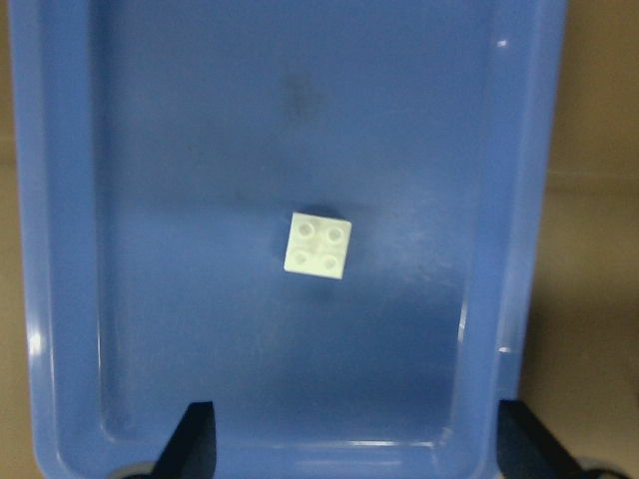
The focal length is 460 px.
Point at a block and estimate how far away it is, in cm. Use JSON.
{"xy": [318, 239], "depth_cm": 24.0}
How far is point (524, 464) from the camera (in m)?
0.125
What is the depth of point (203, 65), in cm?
24.5
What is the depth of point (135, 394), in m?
0.269
